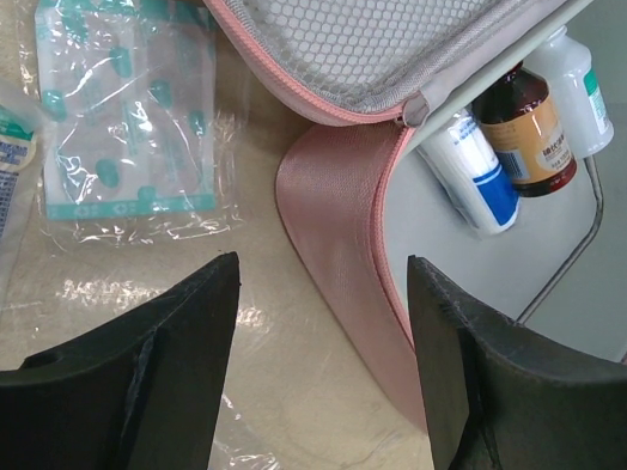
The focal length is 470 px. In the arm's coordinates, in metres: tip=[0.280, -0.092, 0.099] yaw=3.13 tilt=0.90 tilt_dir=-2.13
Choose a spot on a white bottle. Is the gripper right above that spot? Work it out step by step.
White bottle: pixel (561, 60)
Where the gripper would land: (226, 221)
Offset right in the image ≈ 0.189 m
Offset up in the image ≈ 0.085 m
Image right, in the arm's axes = (cos(yaw), sin(yaw)) = (cos(3.13), sin(3.13)) = (-1.000, 0.012)
Image up, in the arm's axes = (-sin(yaw), cos(yaw)) = (-0.012, -1.000)
Move = offset right * image right + offset up * image up = 0.189 * (-1.000, 0.012) + 0.085 * (-0.012, -1.000) = (-0.190, -0.083) m
New position = tip + move = (0.280, -0.092) + (-0.190, -0.083) = (0.090, -0.175) m
Distance to move = sqrt((-0.190)^2 + (-0.083)^2) = 0.207 m
Lined up (within 0.02 m)? 0.207 >= 0.02, so no
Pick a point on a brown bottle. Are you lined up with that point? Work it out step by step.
Brown bottle: pixel (516, 114)
Where the gripper would land: (226, 221)
Offset right in the image ≈ 0.154 m
Offset up in the image ≈ 0.053 m
Image right, in the arm's axes = (cos(yaw), sin(yaw)) = (cos(3.13), sin(3.13)) = (-1.000, 0.012)
Image up, in the arm's axes = (-sin(yaw), cos(yaw)) = (-0.012, -1.000)
Move = offset right * image right + offset up * image up = 0.154 * (-1.000, 0.012) + 0.053 * (-0.012, -1.000) = (-0.155, -0.051) m
New position = tip + move = (0.280, -0.092) + (-0.155, -0.051) = (0.125, -0.143) m
Distance to move = sqrt((-0.155)^2 + (-0.051)^2) = 0.163 m
Lined up (within 0.02 m)? 0.163 >= 0.02, so no
